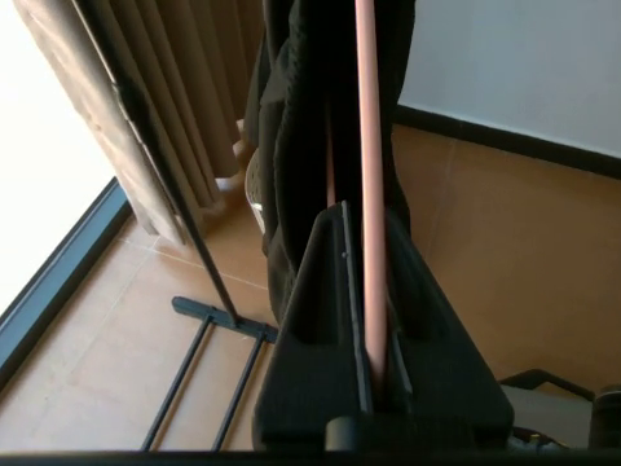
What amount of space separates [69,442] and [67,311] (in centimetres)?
37.7

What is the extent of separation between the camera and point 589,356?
1095 millimetres

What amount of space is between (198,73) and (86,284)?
0.730 meters

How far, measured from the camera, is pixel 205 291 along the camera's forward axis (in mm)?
1275

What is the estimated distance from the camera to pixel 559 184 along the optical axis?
141.4cm

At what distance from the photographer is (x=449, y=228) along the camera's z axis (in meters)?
1.349

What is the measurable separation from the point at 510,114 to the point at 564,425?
3.231 ft

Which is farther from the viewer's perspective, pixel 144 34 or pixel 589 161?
pixel 589 161

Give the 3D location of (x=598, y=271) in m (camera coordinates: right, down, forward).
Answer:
(0.864, 0.115, 1.226)

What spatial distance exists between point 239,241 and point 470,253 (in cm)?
72.9

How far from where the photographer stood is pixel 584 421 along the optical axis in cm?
78.6

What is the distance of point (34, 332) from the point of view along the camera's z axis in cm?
120.5

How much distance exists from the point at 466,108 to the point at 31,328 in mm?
1508

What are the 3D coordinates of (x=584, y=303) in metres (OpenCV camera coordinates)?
(0.785, 0.203, 1.175)

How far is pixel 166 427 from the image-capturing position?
1.069 metres

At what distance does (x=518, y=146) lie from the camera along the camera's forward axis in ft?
4.770

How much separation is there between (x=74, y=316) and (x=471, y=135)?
1.428m

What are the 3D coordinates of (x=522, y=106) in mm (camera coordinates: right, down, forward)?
(688, -411, 1343)

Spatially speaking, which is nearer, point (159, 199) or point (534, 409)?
point (534, 409)

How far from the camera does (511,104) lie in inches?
53.11

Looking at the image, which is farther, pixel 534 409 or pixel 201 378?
pixel 201 378
